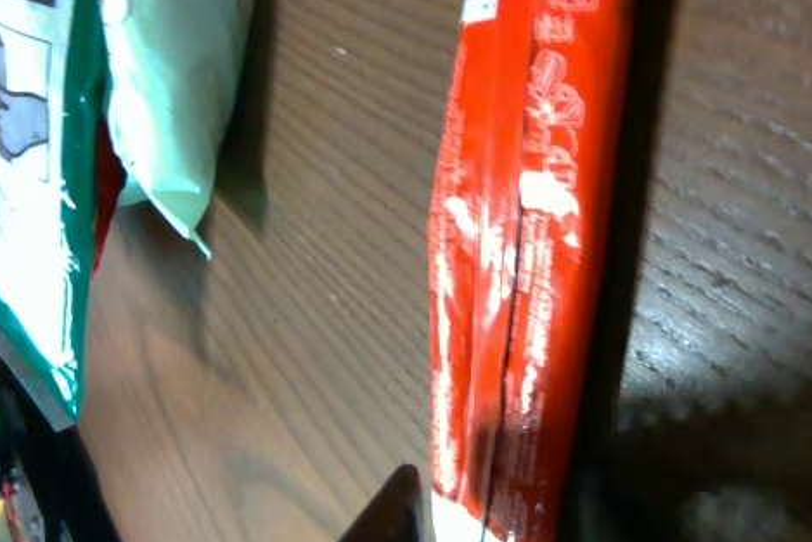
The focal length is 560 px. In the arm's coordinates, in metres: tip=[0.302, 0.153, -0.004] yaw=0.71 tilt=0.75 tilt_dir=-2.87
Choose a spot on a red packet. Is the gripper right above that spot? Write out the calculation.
Red packet: pixel (520, 208)
Spot straight below the gripper: (489, 508)
Error right in the picture ≈ 0.007 m
Error up in the picture ≈ 0.049 m
Picture right, in the arm's axes = (cos(yaw), sin(yaw)) = (cos(0.71), sin(0.71)) = (0.758, 0.652)
Picture up, in the arm's axes = (-sin(yaw), cos(yaw)) = (-0.652, 0.758)
Move = error right × picture right + error up × picture up = 0.007 × (0.758, 0.652) + 0.049 × (-0.652, 0.758) = (-0.027, 0.042) m
Goal = tip + move = (0.302, 0.153) + (-0.027, 0.042) = (0.275, 0.195) m
Distance to move = √((-0.027)² + 0.042²) = 0.050 m
Lined up (within 0.02 m)? 0.050 ≥ 0.02, so no
